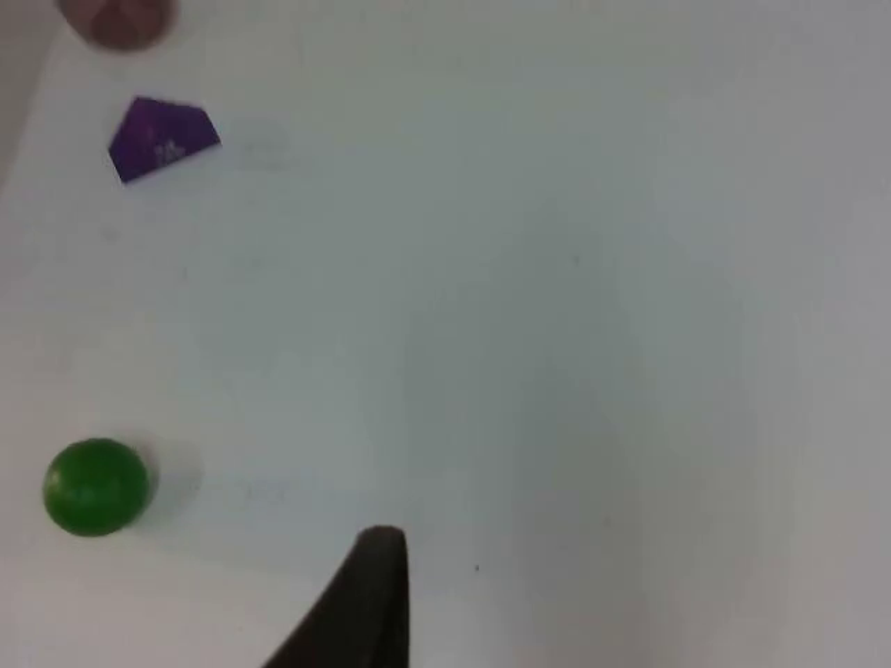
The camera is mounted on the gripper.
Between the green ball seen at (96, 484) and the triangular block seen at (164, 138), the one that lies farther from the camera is the triangular block.
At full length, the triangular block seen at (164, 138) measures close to 2.2 inches.
